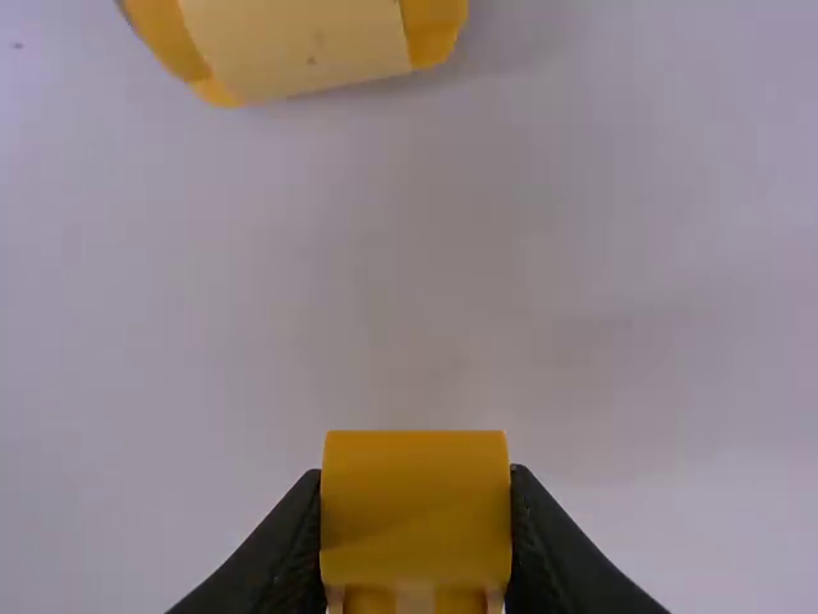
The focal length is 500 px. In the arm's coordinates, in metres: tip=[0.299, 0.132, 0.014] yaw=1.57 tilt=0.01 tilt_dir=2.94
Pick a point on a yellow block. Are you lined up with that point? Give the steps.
Yellow block: at (416, 513)
Where the gripper would land: (414, 496)
Offset right in the image ≈ 0.000 m
Offset up in the image ≈ 0.007 m, after correcting for the viewing angle (in raw pixels, the point is below the landing spot)
Image right, in the arm's axes = (cos(yaw), sin(yaw)) = (cos(1.57), sin(1.57)) = (0.001, 1.000)
Image up, in the arm's axes = (-sin(yaw), cos(yaw)) = (-1.000, 0.001)
Move = offset right × image right + offset up × image up = 0.000 × (0.001, 1.000) + 0.007 × (-1.000, 0.001) = (-0.007, 0.000) m
Goal = tip + move = (0.299, 0.132) + (-0.007, 0.000) = (0.292, 0.132) m
Length of the move = √((-0.007)² + 0.000²) = 0.007 m
Lined up (within 0.02 m)? 0.007 < 0.02, so yes
